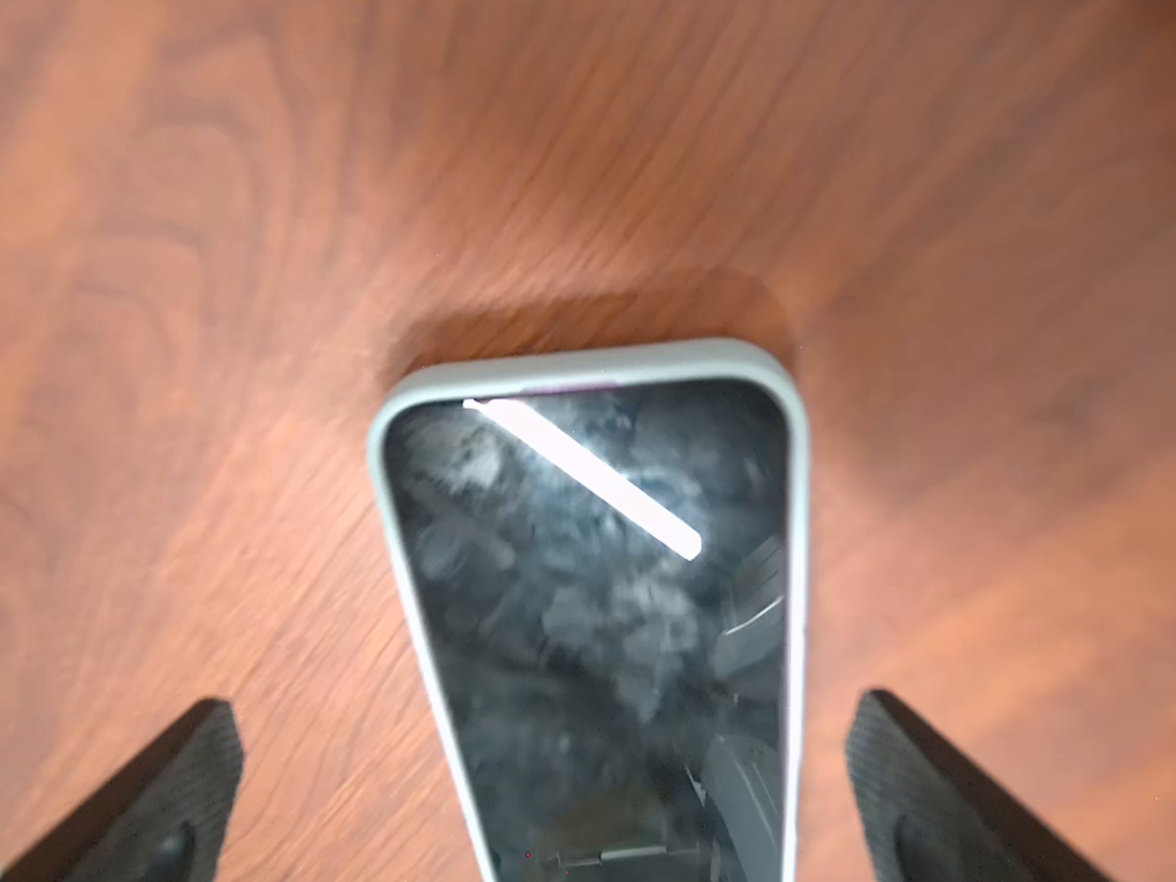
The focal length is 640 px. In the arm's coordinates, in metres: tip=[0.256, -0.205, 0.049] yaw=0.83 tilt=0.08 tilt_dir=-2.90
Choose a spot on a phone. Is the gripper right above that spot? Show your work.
Phone: pixel (590, 603)
Going straight down, the gripper lands at: (560, 569)
Offset right in the image ≈ 0.006 m
Offset up in the image ≈ -0.007 m
Image right, in the arm's axes = (cos(yaw), sin(yaw)) = (cos(0.83), sin(0.83)) = (0.675, 0.738)
Image up, in the arm's axes = (-sin(yaw), cos(yaw)) = (-0.738, 0.675)
Move = offset right · image right + offset up · image up = 0.006 · (0.675, 0.738) + (-0.007) · (-0.738, 0.675) = (0.009, 0.000) m
Target = tip + move = (0.256, -0.205) + (0.009, 0.000) = (0.265, -0.205) m
Length of the move = √(0.009² + 0.000²) = 0.009 m
Lined up (within 0.02 m)? 0.009 < 0.02, so yes
